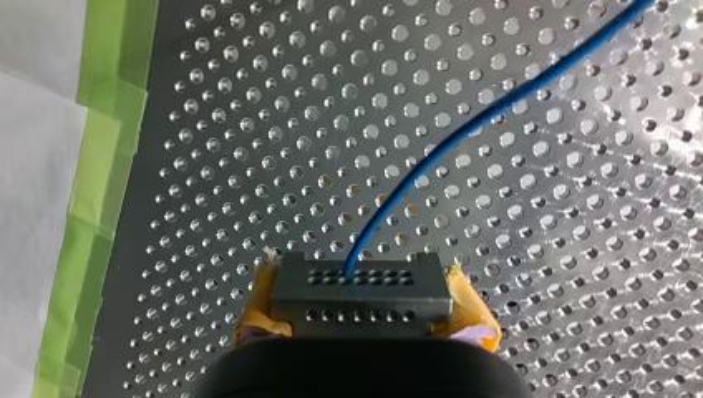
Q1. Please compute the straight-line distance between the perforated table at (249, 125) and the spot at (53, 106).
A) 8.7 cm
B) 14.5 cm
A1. B

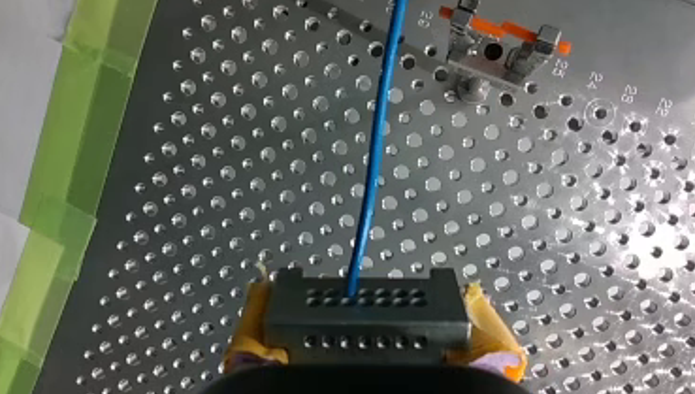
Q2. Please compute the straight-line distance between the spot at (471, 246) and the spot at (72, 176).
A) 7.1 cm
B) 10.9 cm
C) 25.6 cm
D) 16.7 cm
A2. C

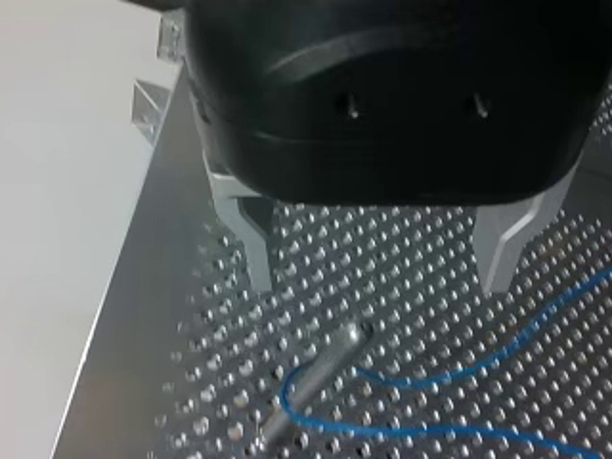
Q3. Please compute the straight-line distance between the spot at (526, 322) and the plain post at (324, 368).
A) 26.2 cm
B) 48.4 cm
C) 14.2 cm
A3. A

